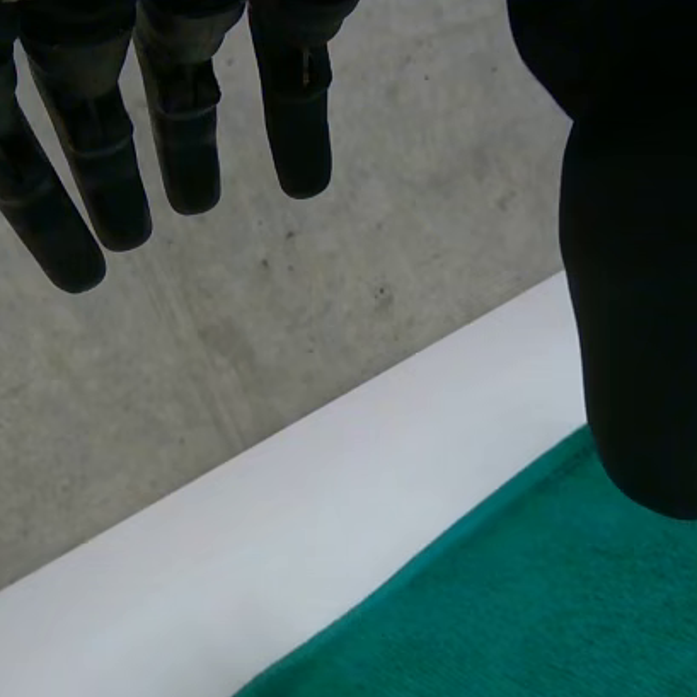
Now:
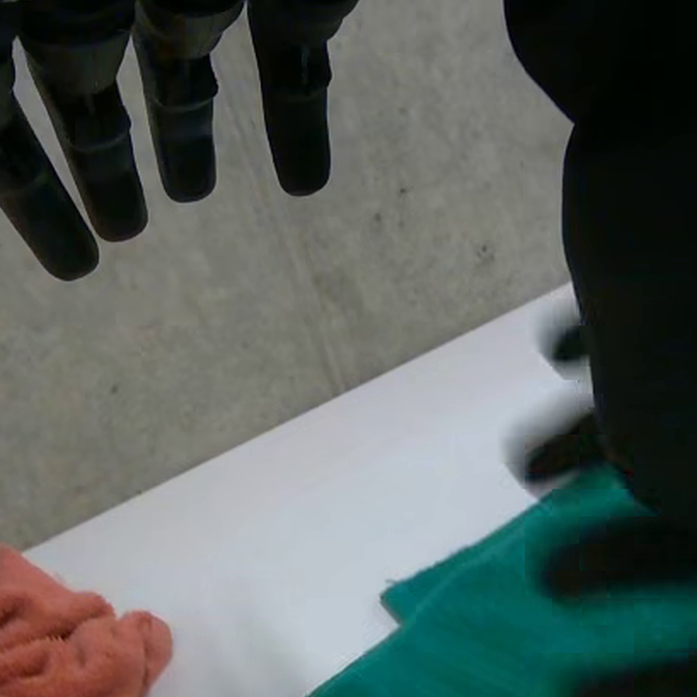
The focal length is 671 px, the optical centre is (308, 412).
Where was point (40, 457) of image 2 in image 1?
out of view
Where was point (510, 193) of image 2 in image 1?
[404, 232]
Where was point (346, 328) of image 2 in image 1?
[239, 381]
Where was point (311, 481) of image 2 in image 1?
[194, 559]
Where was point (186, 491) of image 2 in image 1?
[61, 577]
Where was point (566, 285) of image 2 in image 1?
[472, 321]
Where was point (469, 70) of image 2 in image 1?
[351, 110]
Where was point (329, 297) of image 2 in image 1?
[218, 350]
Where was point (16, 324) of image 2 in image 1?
out of view
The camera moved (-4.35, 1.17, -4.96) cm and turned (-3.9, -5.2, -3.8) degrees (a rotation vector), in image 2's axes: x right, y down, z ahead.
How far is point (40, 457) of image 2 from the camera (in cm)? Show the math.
Same point in image 1: out of view, so can't triangulate
Depth by eye ≈ 59.4 cm
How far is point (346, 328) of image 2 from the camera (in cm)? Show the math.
Same point in image 1: (239, 381)
Lens distortion: small
Corrected for the turn = (239, 381) rotated by (3.9, 5.2, 3.8) degrees = (304, 333)
Disparity in x = 304 - 346 = -42 px
Pixels from centre = 304 - 308 = -4 px
Depth = (focal length × move right - pixels from centre × move ahead) / disparity = (671 × (-4.35) - (-4) × (-4.96)) / (-42) = (-2918.85 - 19.84) / (-42) = -2938.69 / (-42) = 70.0 cm
